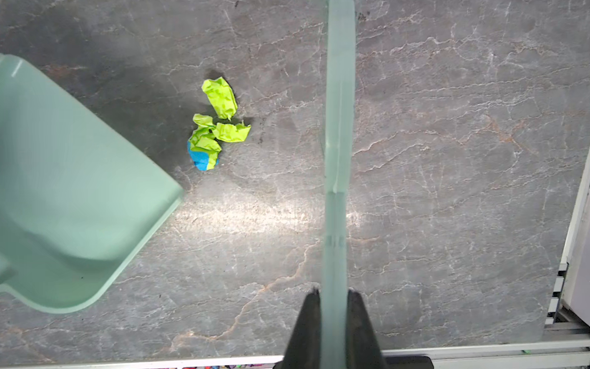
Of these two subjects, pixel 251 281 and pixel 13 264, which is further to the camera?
pixel 251 281

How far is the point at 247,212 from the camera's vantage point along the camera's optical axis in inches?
11.92

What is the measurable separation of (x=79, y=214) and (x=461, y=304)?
1.295 feet

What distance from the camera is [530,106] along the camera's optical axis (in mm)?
252

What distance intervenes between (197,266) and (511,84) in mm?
369

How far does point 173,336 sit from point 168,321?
0.76 inches

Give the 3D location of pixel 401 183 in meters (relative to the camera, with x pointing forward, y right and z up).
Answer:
(0.285, 0.113, 0.001)

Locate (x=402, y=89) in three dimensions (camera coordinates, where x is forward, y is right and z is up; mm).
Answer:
(254, 105, 86)

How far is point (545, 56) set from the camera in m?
0.236

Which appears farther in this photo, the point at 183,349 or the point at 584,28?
the point at 183,349

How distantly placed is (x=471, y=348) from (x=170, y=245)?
37.9 cm

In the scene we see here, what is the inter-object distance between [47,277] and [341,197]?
10.16 inches

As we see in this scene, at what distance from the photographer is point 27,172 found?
24.2 centimetres

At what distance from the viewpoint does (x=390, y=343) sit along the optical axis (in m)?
0.354

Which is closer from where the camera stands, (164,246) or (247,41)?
(247,41)

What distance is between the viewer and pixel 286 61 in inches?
9.90

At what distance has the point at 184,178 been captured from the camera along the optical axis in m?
0.294

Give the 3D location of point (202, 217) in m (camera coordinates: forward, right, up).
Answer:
(0.307, -0.091, -0.029)

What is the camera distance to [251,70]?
0.840 feet

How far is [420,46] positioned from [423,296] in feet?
0.856

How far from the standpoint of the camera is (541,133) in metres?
0.261
